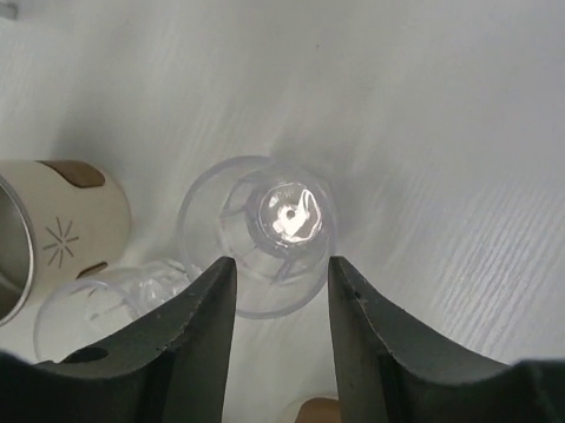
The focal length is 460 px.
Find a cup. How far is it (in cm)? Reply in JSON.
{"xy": [7, 230], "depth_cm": 24.6}
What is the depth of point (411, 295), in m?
0.24
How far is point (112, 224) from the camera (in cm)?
24.9
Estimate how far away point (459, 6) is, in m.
0.21
